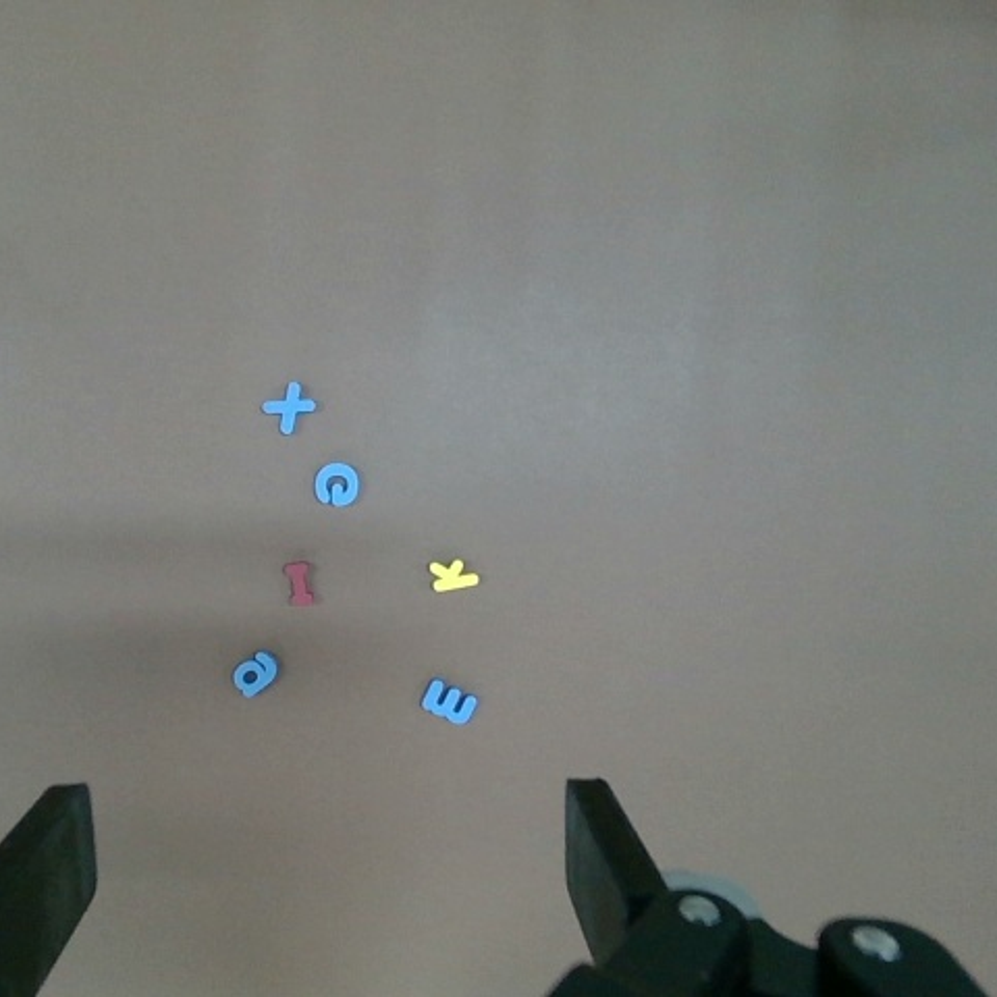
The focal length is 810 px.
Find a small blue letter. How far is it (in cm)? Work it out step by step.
Location: (443, 701)
Edge pixels: (426, 691), (472, 715)
Size in the image = sqrt((472 - 426)**2 + (715 - 691)**2) = 52 px
True size ~ 3.8 cm
Distance = focal length * true size / size in the image = 810 * 3.8 / 52 = 59.2 cm
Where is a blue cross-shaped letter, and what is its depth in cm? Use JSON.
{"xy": [293, 406], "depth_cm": 58.4}
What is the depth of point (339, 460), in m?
0.589
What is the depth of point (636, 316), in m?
0.578
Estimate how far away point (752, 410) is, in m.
0.580
